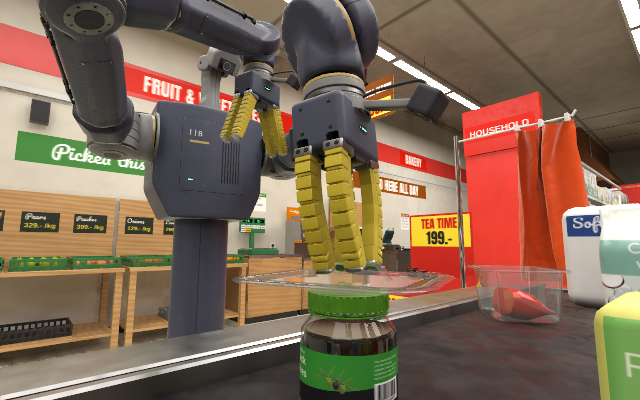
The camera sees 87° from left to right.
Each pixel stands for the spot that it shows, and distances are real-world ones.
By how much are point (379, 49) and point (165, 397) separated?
507.9 centimetres

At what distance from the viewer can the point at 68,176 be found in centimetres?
359.9

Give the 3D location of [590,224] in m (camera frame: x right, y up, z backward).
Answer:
(0.632, -0.057, -0.791)

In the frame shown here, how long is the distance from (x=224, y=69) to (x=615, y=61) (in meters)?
7.407

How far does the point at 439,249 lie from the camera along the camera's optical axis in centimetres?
329.0

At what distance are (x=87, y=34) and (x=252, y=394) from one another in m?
0.523

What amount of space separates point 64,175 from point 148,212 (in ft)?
2.956

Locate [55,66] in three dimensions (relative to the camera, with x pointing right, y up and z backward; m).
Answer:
(-2.816, 1.421, -3.605)

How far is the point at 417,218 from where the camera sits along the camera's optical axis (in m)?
3.503

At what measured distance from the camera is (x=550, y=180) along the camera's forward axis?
1549 mm

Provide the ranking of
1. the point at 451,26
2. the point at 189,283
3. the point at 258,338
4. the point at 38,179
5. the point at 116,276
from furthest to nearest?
the point at 451,26
the point at 38,179
the point at 116,276
the point at 189,283
the point at 258,338

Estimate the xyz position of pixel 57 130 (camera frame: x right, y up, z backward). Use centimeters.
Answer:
(-277.0, 73.3, -357.3)

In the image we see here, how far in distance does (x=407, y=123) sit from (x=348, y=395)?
8.259 meters

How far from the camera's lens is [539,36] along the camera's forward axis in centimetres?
507.8

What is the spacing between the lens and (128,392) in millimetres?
310

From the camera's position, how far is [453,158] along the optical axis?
369.38 inches

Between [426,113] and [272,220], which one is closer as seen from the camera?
[426,113]

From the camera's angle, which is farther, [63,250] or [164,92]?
[164,92]

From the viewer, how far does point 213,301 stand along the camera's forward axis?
0.918m

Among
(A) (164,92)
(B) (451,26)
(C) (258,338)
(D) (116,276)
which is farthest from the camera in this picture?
(B) (451,26)

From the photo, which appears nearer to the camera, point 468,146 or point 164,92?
point 468,146

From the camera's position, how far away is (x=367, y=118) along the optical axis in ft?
1.128

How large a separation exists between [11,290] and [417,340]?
13.625ft
